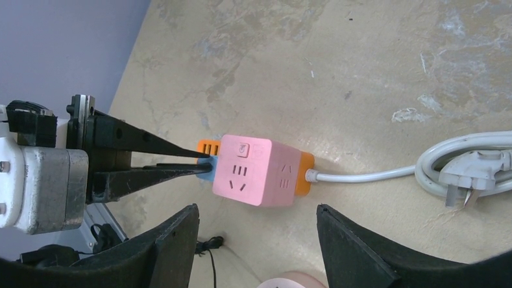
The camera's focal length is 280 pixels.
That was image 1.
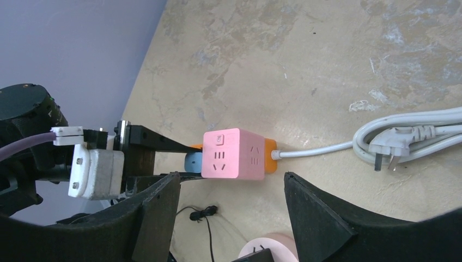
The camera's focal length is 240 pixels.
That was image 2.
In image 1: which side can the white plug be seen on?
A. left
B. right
B
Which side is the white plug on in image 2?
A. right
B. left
A
